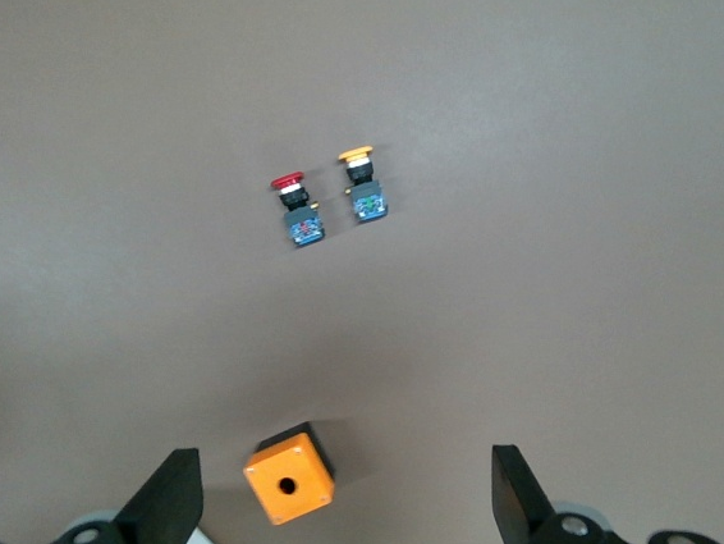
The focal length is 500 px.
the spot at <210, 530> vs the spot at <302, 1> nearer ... the spot at <302, 1>
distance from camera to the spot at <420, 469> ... 61 centimetres
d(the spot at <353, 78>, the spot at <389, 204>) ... 14 centimetres
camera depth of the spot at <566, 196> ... 55 centimetres
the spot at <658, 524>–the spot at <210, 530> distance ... 57 centimetres
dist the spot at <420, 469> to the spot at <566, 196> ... 37 centimetres
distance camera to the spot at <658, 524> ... 61 centimetres
